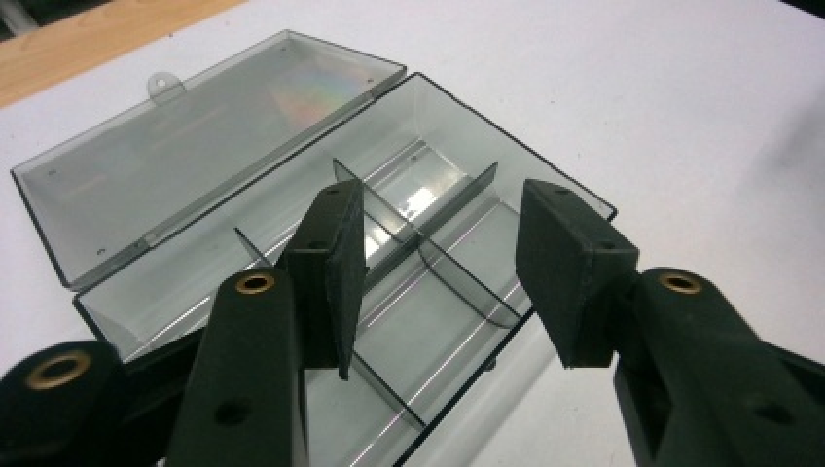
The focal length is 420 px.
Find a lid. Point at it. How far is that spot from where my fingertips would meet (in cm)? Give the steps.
Where the fingertips would meet: pixel (450, 241), depth: about 11.2 cm
Lid: pixel (127, 181), depth: about 23.1 cm
Ahead = object depth - fingertip depth = 23.1 - 11.2 = 11.9 cm
Right of the fingertips: about -16.7 cm
Down from the fingertips: about -3.1 cm
Total distance = sqrt(ahead^2 + right^2 + down^2) = sqrt(11.9^2 + (-16.7)^2 + (-3.1)^2) = 20.7 cm
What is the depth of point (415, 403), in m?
0.182
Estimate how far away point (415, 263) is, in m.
0.213
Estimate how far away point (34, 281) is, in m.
0.203
